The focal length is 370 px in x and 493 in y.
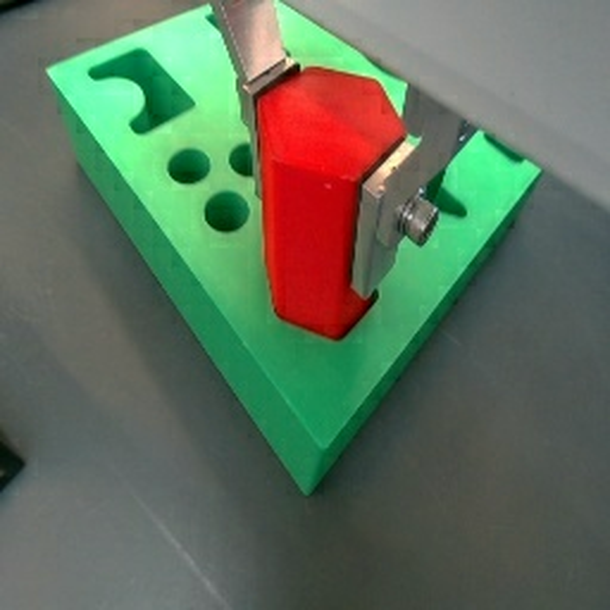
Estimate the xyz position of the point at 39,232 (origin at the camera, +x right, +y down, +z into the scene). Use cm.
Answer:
(-15.2, -3.2, 21.7)

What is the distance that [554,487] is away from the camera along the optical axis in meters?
0.18

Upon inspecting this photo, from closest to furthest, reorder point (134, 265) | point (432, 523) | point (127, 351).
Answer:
point (432, 523) < point (127, 351) < point (134, 265)

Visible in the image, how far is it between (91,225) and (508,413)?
0.825 ft

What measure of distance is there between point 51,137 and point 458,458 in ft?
0.97

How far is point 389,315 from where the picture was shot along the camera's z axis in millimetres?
156

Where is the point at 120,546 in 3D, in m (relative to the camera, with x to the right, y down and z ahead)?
(-0.073, 0.075, 0.151)

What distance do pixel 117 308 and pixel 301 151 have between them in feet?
0.46

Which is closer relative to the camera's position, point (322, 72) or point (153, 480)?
point (322, 72)

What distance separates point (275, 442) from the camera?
163mm

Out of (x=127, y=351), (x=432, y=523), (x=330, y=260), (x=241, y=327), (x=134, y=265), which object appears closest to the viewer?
(x=330, y=260)

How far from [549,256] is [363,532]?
7.86 inches

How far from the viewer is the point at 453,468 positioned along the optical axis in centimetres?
18.0

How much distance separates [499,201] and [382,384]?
0.363ft

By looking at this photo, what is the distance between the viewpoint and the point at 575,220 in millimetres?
277

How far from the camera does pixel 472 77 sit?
6.6 centimetres

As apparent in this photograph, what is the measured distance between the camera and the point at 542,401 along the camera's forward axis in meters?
0.20

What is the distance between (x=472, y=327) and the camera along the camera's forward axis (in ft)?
0.72

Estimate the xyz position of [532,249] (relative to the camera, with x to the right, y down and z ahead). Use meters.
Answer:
(0.163, -0.029, 0.257)

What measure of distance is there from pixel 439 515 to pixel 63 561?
0.16 meters

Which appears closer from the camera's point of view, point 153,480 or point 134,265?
point 153,480

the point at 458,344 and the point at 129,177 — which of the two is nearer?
the point at 129,177

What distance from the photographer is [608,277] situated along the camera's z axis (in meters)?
0.25
